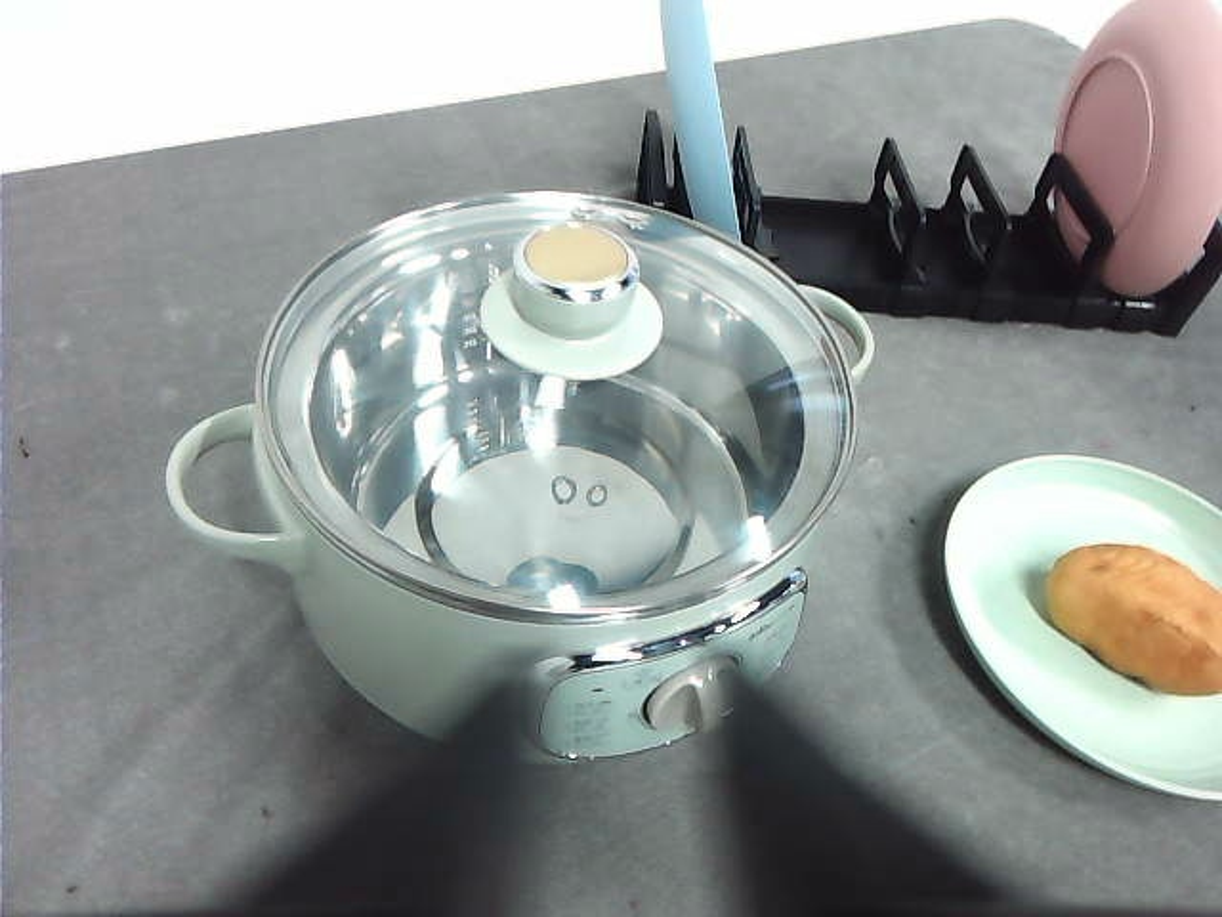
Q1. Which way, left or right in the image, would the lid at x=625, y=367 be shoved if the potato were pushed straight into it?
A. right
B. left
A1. B

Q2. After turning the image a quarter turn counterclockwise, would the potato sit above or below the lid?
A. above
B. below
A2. A

